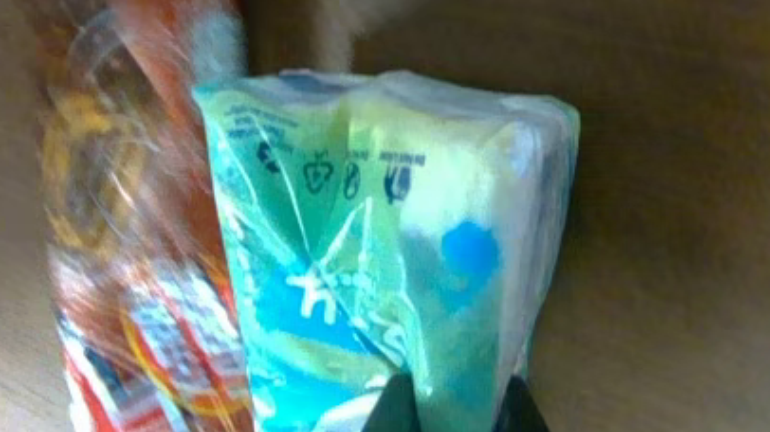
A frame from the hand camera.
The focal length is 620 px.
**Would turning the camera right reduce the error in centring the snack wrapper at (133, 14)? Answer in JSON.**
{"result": "no"}

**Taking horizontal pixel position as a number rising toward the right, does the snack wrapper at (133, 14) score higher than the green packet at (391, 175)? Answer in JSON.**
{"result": "no"}

